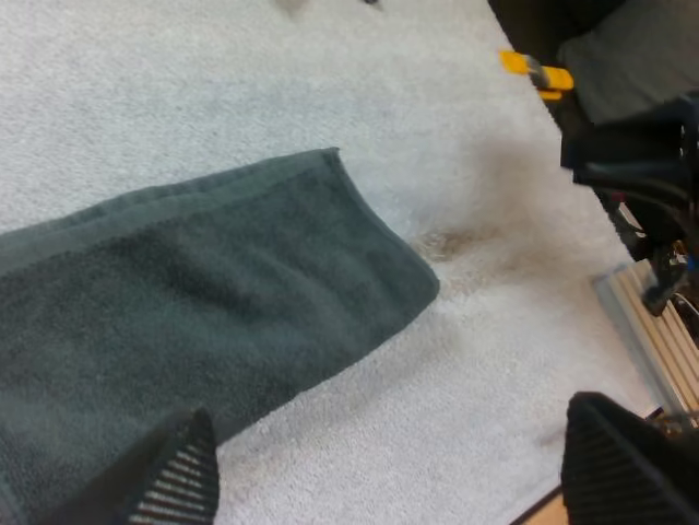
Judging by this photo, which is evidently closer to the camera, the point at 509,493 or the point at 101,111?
the point at 101,111

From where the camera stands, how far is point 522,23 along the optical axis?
131.1 cm

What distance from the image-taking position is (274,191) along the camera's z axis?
0.451 metres

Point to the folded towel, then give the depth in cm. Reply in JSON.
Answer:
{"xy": [209, 295], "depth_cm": 39.0}

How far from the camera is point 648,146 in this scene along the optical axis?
0.372 m

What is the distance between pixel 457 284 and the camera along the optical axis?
0.521m

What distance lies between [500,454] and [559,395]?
9.3 centimetres

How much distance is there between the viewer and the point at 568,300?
0.596 metres

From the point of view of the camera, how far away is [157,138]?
0.421 m

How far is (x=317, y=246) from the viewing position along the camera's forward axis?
0.452 meters

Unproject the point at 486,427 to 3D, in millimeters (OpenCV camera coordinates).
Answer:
(87, 108, 474)

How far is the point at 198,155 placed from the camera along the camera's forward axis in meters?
0.433

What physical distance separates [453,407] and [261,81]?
0.902 ft

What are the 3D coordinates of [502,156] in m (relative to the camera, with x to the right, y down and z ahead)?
(0.132, -0.112, 0.636)

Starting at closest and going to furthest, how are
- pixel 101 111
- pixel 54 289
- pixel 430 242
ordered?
pixel 54 289
pixel 101 111
pixel 430 242

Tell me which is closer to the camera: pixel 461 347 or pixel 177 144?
pixel 177 144

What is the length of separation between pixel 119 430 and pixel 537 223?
16.69 inches

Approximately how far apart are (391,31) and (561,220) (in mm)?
242
